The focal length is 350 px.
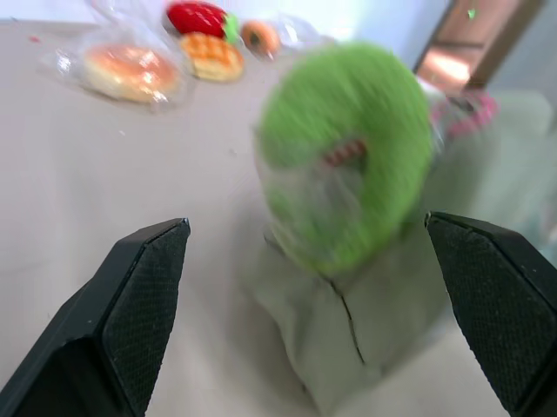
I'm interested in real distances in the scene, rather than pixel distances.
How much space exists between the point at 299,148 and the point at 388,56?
1.64 inches

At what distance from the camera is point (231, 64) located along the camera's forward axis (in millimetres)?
464

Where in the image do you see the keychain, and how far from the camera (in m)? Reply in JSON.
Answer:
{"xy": [348, 174], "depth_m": 0.124}

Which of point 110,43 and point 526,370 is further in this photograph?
point 110,43

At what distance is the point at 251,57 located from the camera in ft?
1.873

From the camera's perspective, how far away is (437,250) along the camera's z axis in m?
0.099

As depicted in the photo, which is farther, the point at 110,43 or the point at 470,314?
the point at 110,43

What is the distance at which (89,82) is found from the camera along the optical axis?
1.153ft

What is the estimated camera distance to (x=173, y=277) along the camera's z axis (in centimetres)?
9.0

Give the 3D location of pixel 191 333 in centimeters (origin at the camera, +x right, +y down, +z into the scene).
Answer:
(-5.1, 7.2, 20.1)

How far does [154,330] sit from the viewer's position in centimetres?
7.5

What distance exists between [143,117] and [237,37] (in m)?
0.275

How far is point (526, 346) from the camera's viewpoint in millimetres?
63

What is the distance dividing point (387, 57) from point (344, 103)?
0.020 m

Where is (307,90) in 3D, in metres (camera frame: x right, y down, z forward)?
(0.010, -0.041, 0.117)

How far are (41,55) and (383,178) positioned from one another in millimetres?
440

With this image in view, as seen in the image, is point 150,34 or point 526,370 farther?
point 150,34

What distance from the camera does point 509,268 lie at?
0.221 ft
